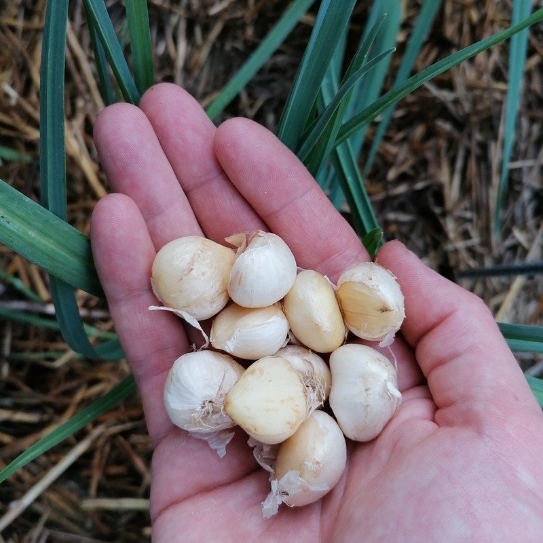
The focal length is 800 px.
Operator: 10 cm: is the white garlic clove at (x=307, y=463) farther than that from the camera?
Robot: Yes.
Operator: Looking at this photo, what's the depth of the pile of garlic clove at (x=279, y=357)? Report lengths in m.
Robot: 0.219 m.
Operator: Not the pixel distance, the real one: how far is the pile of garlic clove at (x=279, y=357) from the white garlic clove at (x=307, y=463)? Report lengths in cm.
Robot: 3.0 cm.
